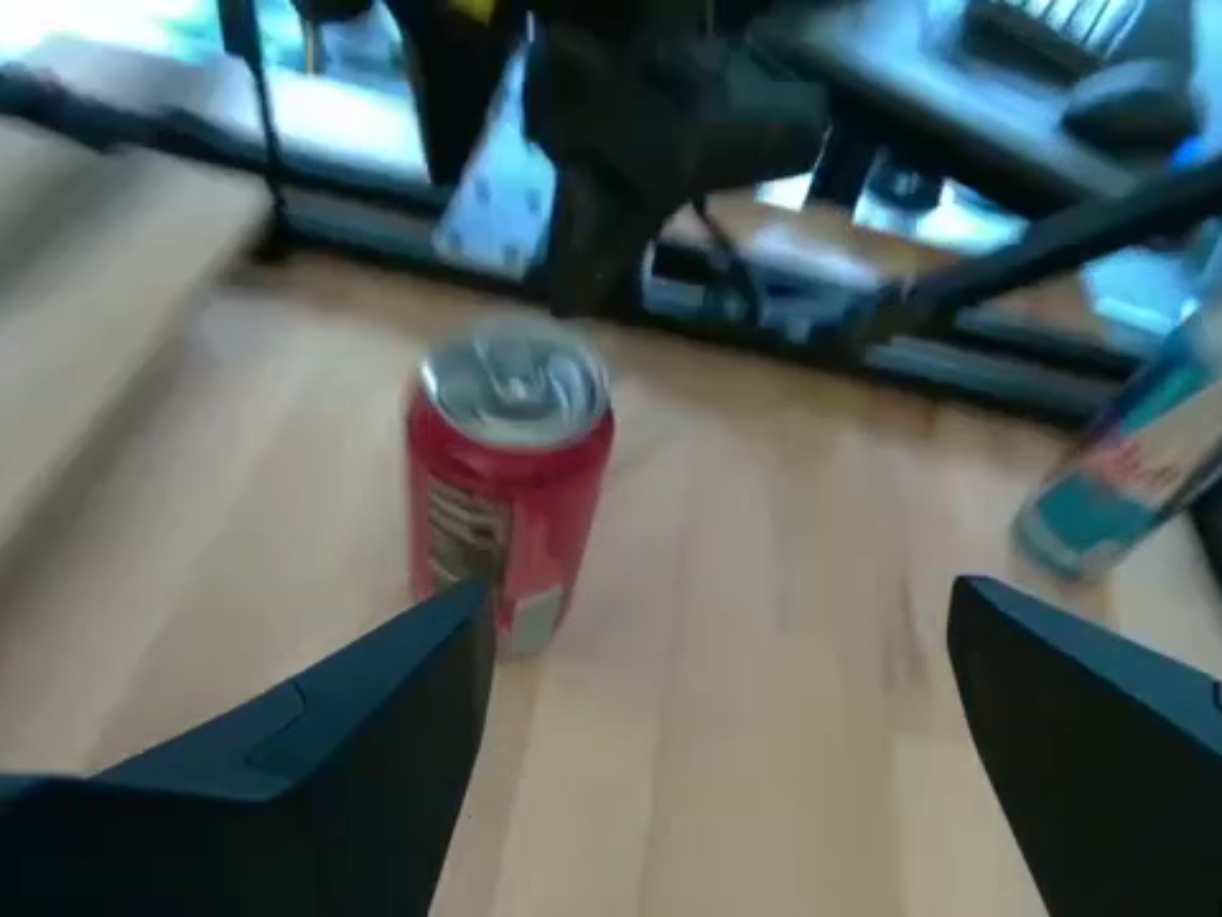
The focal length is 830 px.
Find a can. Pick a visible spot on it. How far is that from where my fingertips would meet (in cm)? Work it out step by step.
Where the fingertips would meet: at (715, 610), depth ~ 11.0 cm
Can: at (510, 416), depth ~ 22.1 cm
Ahead = object depth - fingertip depth = 22.1 - 11.0 = 11.1 cm
Right of the fingertips ~ -4.5 cm
Down from the fingertips ~ -3.3 cm
Distance = sqrt(ahead**2 + right**2 + down**2) = sqrt(11.1**2 + (-4.5)**2 + (-3.3)**2) = 12.4 cm
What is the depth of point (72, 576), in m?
0.306
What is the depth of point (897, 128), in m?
0.599
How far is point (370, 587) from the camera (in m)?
0.328
